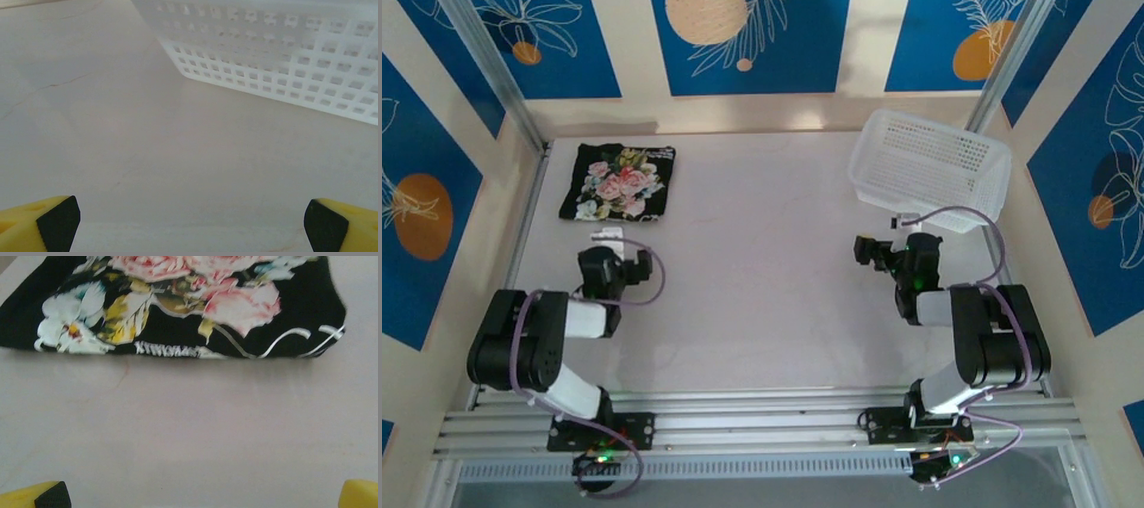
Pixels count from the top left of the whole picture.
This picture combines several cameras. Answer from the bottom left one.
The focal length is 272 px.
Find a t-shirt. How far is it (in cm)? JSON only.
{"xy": [178, 291], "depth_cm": 18.3}
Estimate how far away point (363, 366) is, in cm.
18.0
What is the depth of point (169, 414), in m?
0.170
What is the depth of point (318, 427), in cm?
15.6
